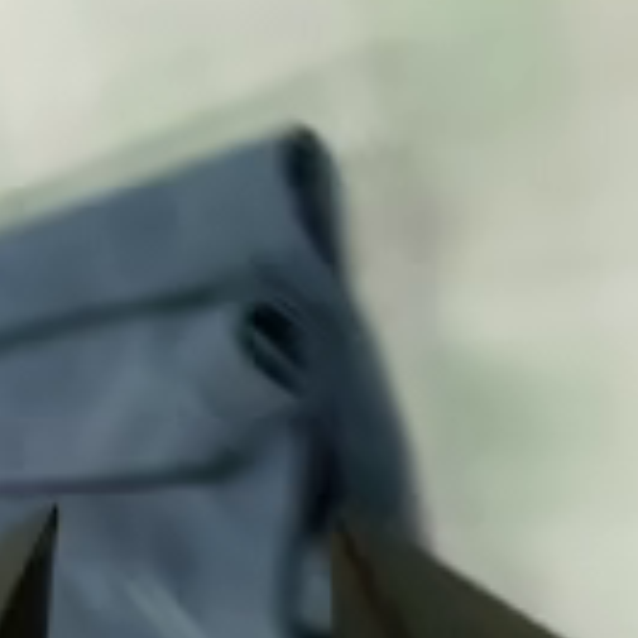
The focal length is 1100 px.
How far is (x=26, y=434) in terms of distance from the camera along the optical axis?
32.9 centimetres

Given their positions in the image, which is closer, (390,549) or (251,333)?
(390,549)

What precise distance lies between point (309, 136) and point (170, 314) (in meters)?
0.065

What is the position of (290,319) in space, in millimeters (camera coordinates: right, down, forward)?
(-7, 0, 262)

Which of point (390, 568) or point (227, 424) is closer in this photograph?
point (390, 568)

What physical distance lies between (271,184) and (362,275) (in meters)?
0.030

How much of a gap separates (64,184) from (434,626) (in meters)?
0.192

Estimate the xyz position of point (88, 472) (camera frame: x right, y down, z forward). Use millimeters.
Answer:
(-67, 45, 316)

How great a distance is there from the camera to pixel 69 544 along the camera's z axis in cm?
32.4

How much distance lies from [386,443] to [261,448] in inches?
1.43

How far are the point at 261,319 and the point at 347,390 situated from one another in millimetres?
29

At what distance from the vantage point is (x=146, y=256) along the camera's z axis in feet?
0.925

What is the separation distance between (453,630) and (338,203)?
0.403 feet

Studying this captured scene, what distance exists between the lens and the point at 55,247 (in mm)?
300

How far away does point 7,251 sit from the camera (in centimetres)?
31.3

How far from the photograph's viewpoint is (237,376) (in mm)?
271

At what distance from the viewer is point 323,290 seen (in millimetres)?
254

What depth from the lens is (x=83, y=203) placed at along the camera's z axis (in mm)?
295

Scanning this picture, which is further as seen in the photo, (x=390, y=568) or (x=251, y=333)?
(x=251, y=333)

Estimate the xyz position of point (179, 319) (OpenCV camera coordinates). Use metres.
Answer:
(-0.036, 0.000, 0.282)

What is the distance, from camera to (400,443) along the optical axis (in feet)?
0.831
